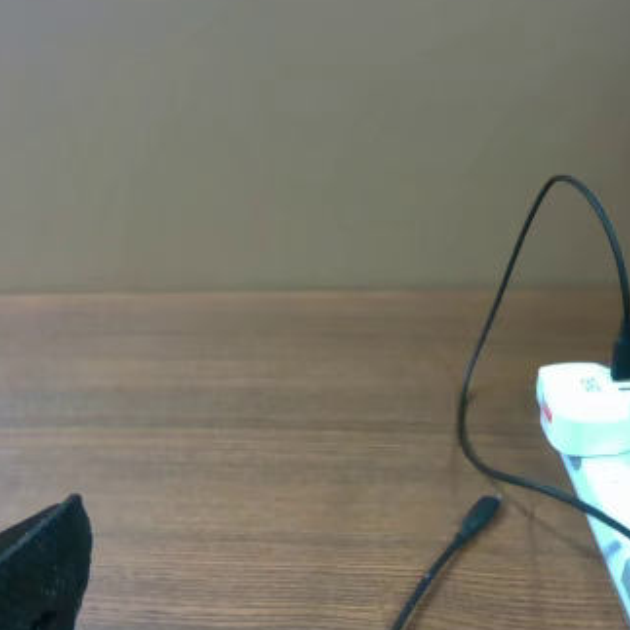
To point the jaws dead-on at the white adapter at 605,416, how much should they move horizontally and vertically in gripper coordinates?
Right 4.4 inches and down 4.9 inches.
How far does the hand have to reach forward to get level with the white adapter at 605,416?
Around 8.4 inches.
